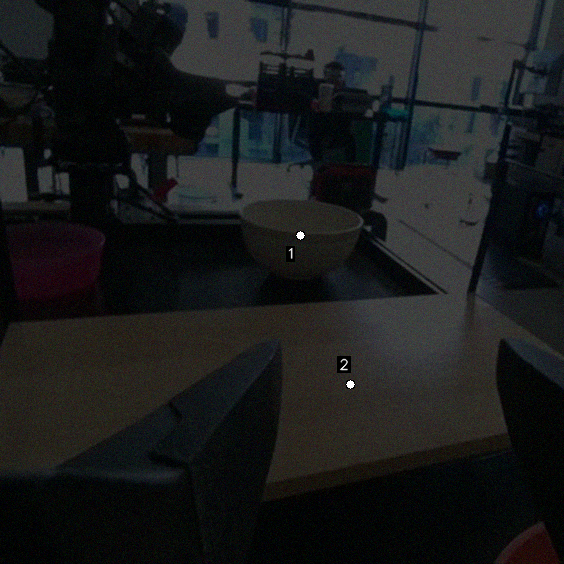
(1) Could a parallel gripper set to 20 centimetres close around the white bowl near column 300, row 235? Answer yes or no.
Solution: Yes
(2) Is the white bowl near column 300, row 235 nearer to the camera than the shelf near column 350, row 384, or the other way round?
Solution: The shelf
